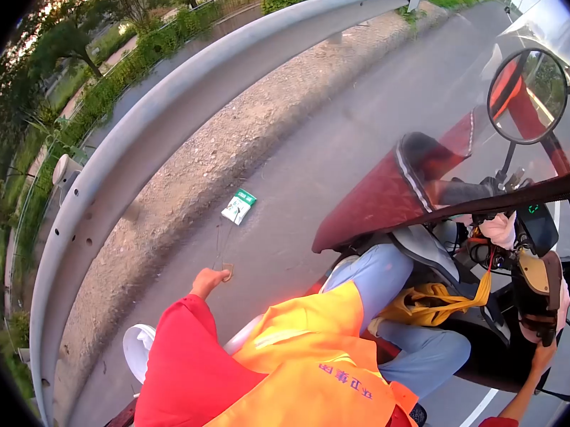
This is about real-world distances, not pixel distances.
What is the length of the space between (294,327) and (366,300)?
17.0 cm

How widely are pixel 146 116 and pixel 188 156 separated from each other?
701mm

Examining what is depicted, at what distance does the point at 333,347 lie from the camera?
35.6 cm

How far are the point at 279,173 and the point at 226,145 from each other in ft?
1.182

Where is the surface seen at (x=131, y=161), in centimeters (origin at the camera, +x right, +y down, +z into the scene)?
(-55.3, -18.0, 62.8)

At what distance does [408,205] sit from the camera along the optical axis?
0.287 metres

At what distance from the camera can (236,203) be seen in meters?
1.261

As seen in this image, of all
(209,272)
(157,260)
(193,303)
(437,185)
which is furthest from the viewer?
(157,260)

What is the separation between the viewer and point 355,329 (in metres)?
0.420

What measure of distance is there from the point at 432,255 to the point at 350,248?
56.8cm

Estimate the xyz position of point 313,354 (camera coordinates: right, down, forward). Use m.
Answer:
(0.048, 0.262, 0.342)

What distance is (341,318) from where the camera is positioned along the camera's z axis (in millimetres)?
418

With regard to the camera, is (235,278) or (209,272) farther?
(235,278)

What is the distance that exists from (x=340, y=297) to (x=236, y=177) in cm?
106.0

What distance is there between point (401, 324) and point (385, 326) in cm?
9.2

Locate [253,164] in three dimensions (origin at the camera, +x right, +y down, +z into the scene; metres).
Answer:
(-0.199, -0.305, 1.325)

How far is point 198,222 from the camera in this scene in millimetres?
1275

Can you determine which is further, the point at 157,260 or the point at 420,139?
the point at 157,260

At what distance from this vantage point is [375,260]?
1.560ft

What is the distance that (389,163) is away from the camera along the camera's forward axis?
11.74 inches

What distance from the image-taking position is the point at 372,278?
0.445 metres

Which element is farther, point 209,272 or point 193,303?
point 209,272

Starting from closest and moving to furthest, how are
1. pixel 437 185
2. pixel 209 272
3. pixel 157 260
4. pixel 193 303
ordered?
pixel 437 185, pixel 193 303, pixel 209 272, pixel 157 260
